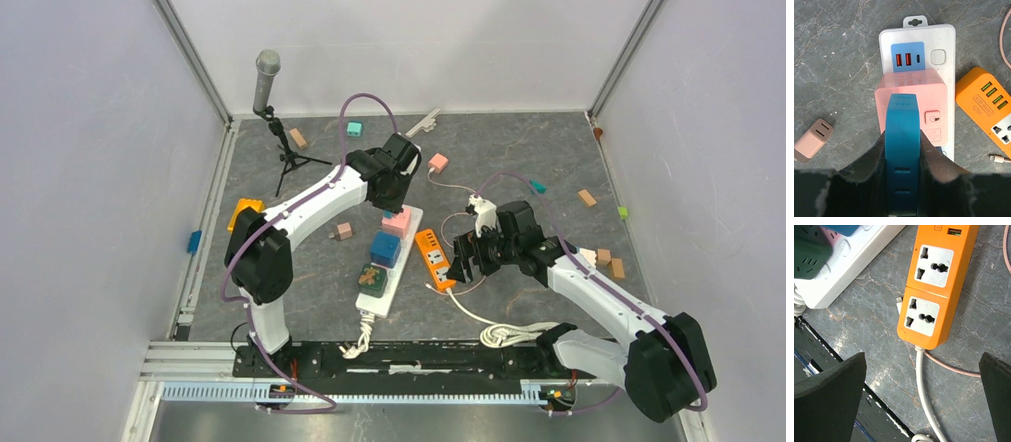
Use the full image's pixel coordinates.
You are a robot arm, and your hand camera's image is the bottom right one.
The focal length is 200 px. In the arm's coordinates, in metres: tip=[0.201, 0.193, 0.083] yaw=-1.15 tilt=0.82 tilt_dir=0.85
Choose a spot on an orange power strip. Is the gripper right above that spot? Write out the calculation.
Orange power strip: pixel (933, 283)
Where the gripper would land: (947, 341)
Gap right in the picture ≈ -0.009 m
Gap up in the picture ≈ 0.058 m
Picture right, in the arm's axes = (cos(yaw), sin(yaw)) = (cos(-1.15), sin(-1.15)) = (0.408, -0.913)
Picture up, in the arm's axes = (-sin(yaw), cos(yaw)) = (0.913, 0.408)
Move = gap right · picture right + gap up · picture up = -0.009 · (0.408, -0.913) + 0.058 · (0.913, 0.408) = (0.049, 0.032) m
New position = tip + move = (0.201, 0.193) + (0.049, 0.032) = (0.250, 0.225) m
Distance to move = √(0.049² + 0.032²) = 0.059 m
Lined up (within 0.02 m)? 0.059 ≥ 0.02, so no
